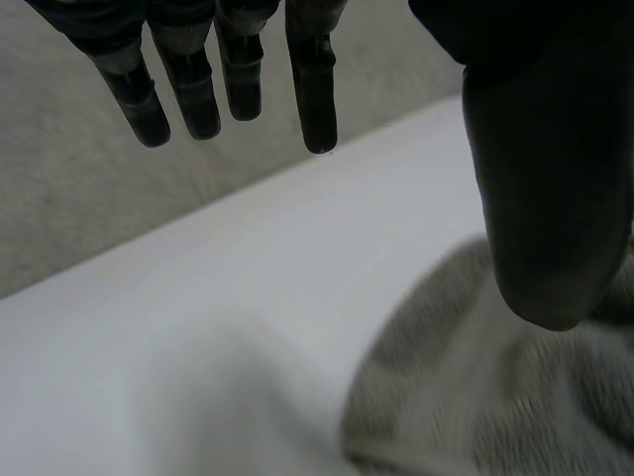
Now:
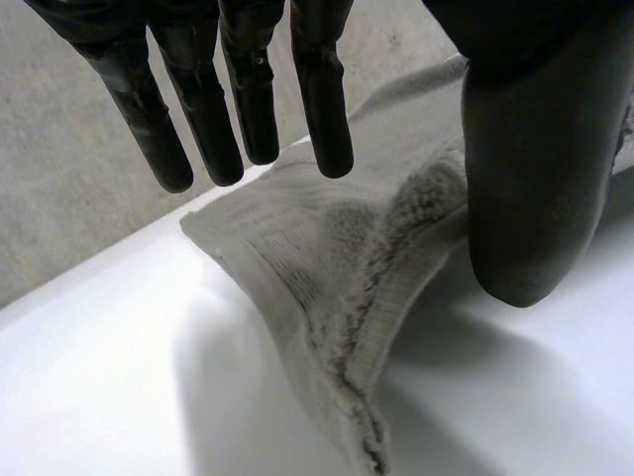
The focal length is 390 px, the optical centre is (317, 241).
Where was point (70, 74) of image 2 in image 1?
out of view
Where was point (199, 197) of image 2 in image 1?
[71, 271]
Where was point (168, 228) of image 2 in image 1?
[24, 318]
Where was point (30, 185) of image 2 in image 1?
out of view
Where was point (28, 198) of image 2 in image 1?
out of view
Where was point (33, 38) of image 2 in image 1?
out of view
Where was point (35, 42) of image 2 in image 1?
out of view
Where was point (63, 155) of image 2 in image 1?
out of view
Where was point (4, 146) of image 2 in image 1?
out of view
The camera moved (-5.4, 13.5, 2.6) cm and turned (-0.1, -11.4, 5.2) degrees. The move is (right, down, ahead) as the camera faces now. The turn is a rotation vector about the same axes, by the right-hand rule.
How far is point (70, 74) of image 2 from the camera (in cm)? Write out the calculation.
In image 1: out of view, so can't triangulate
Depth ≈ 50.3 cm
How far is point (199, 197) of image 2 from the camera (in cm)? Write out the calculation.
In image 1: (71, 271)
Lens distortion: small
Without the rotation = (71, 271) rotated by (0.1, 11.4, -5.2) degrees = (172, 284)
Shift in y = 284 − 197 = 87 px
Pixels from centre = 284 − 241 = 43 px
Depth = (focal length × move down − pixels from centre × move ahead) / shift = (390 × 13.5 − 43 × 2.6) / 87 = (5265 − 111.8) / 87 = 5153.2 / 87 = 59.2 cm
